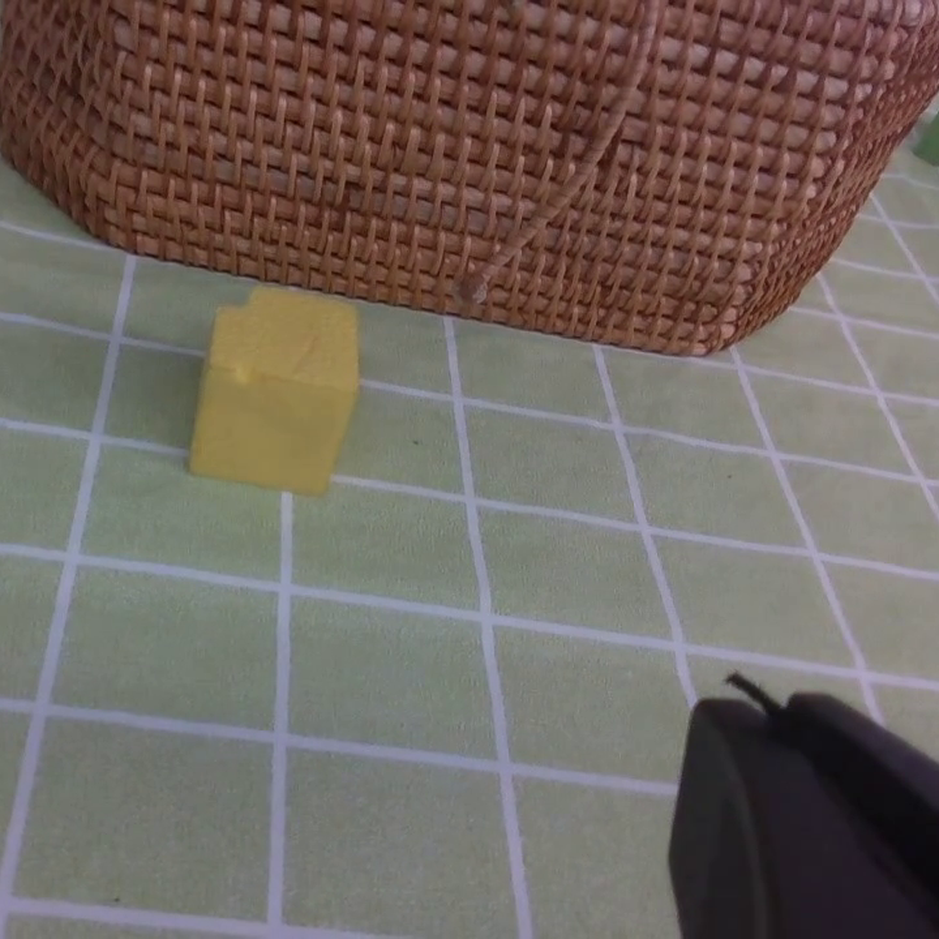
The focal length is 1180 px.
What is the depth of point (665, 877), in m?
0.234
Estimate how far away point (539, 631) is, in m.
0.272
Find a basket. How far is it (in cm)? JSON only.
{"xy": [481, 145], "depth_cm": 30.7}
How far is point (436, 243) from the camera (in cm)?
33.0
